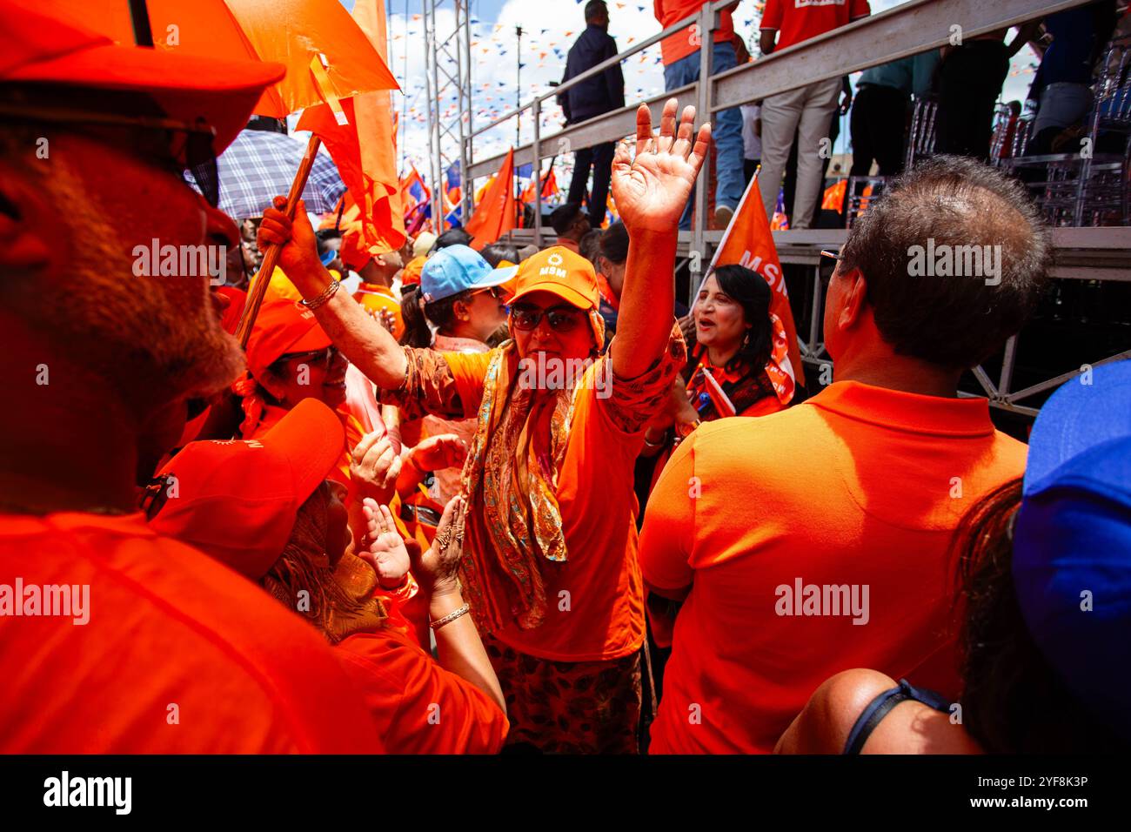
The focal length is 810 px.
**What's the overall length of the black sunglasses near (x=551, y=315)?**
0.15 meters

**The blue baseball cap near (x=459, y=273), length end to end?**
0.29 meters

**Now determine: the person wearing blue cap near (x=456, y=331) or the black sunglasses near (x=551, y=315), which is farther from the camera?**
the person wearing blue cap

